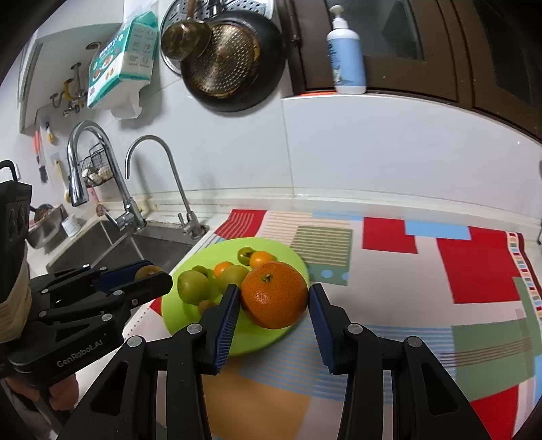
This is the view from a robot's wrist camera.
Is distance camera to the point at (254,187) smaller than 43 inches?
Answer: yes
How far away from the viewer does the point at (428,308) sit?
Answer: 8.4 inches
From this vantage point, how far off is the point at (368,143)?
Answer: 12.8 inches
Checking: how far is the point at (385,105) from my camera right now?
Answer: 10.7 inches
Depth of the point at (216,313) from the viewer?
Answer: 3.3 inches
